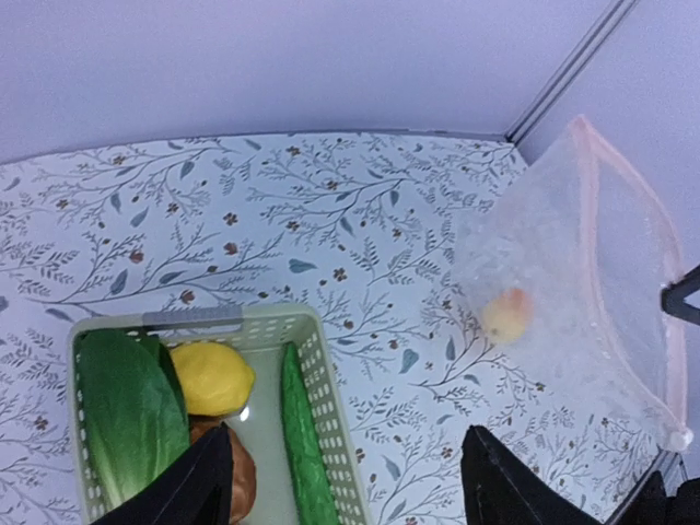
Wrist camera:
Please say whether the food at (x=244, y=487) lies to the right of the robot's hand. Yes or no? No.
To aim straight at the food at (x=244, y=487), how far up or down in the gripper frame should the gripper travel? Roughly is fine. 7 inches down.
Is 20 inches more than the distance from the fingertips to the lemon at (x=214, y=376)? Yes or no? Yes.
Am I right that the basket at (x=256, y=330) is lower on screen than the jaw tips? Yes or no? No.
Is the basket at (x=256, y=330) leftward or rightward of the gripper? Left.
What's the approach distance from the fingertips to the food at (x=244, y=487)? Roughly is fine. Around 3 inches.
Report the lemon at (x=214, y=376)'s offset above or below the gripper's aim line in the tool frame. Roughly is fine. 5 inches down.
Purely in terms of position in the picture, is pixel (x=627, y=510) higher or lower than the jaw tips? Lower.
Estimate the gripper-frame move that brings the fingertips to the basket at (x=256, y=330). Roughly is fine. 3 inches left, then 4 inches down, then 8 inches forward.
